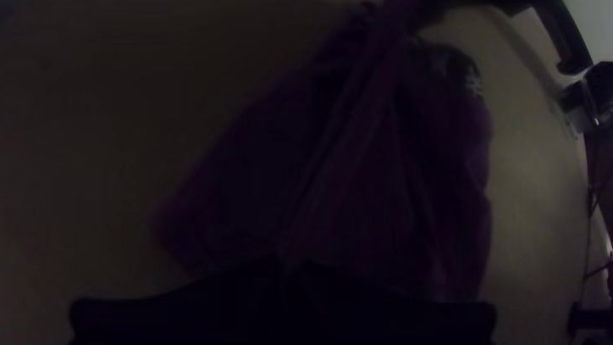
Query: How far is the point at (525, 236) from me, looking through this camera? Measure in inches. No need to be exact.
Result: ~9 inches
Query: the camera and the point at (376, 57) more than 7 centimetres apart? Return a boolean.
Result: true
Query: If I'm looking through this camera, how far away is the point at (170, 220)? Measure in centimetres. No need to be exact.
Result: ~14 centimetres
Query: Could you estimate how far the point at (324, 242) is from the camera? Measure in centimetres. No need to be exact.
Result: ~14 centimetres
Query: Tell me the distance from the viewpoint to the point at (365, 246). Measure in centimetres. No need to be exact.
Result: ~14 centimetres
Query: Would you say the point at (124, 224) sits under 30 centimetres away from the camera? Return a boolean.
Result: true
